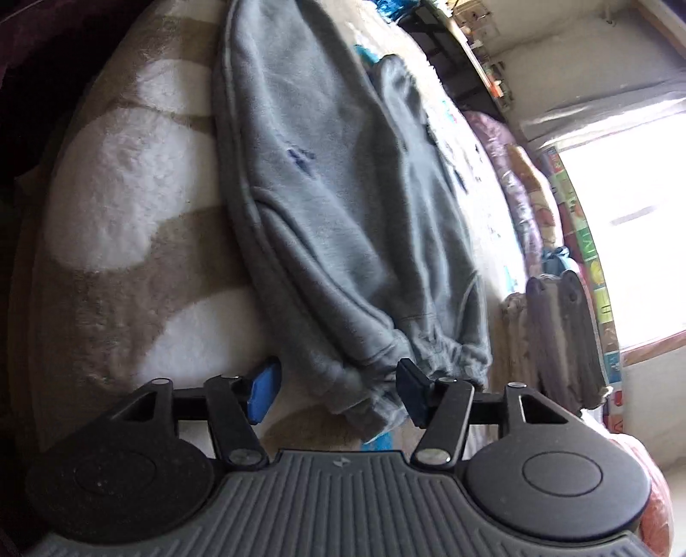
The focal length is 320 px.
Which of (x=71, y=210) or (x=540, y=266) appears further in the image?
(x=540, y=266)

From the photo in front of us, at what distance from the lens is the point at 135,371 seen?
93 mm

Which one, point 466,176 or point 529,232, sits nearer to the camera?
point 466,176

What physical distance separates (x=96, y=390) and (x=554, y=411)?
140 mm

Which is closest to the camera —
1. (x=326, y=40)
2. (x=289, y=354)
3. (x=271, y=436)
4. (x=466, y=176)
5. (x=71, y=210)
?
(x=71, y=210)

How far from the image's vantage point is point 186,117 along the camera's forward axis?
0.446 feet

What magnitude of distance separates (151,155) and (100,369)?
0.094 metres

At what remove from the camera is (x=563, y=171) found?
1378 millimetres

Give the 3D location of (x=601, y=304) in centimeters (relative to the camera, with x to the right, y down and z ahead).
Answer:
(134.4, 7.8, 123.8)

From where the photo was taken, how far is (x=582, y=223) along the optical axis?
1.319m

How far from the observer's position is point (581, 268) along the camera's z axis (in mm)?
1318

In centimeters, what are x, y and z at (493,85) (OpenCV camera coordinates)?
(85.9, -114.1, 137.0)

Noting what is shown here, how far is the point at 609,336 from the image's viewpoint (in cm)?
119.3

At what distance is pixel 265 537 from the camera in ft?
0.120

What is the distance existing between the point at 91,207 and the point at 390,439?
0.666ft

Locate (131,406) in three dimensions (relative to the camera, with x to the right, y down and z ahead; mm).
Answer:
(-57, 32, 69)

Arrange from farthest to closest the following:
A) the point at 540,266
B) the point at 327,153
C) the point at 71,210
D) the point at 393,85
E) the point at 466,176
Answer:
1. the point at 540,266
2. the point at 466,176
3. the point at 393,85
4. the point at 327,153
5. the point at 71,210

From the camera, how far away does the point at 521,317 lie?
492mm

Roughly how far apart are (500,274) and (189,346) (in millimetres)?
627

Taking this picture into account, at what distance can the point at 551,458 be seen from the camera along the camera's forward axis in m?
0.049

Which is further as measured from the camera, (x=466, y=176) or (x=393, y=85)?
(x=466, y=176)

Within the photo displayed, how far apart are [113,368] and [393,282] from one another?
173mm
